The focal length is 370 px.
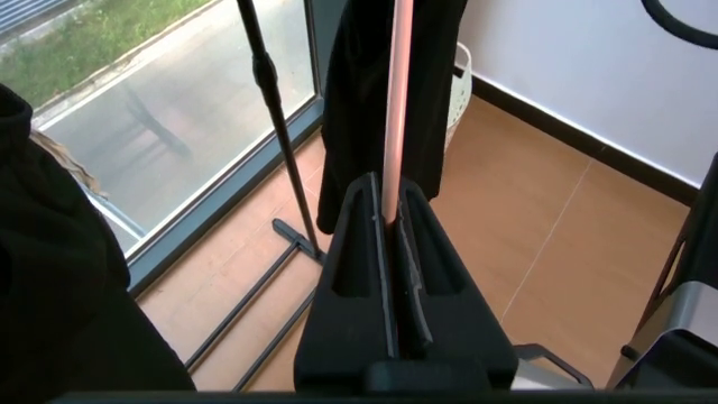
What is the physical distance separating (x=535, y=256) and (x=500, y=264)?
0.14 meters

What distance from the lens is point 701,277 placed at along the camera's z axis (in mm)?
332

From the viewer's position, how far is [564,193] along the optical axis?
1543mm

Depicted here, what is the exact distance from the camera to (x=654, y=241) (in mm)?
1403

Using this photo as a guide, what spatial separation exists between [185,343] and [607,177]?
1784mm

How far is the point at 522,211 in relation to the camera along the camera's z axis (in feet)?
4.94

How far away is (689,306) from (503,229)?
1.19 m

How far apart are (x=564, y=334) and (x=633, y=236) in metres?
0.53

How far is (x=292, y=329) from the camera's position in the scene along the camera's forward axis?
47.25 inches

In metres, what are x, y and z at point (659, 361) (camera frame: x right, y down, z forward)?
(0.269, 0.143, 0.319)

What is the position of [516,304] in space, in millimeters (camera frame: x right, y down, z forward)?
(576, 372, 1299)

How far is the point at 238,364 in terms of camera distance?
115.1 centimetres

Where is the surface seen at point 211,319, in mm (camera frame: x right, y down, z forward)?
(-488, 402, 1231)

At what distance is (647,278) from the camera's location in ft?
4.35

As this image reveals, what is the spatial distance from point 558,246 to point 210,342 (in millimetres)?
1316

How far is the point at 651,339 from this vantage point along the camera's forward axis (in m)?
0.32

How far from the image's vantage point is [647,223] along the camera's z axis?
4.735ft

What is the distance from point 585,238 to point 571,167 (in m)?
0.35
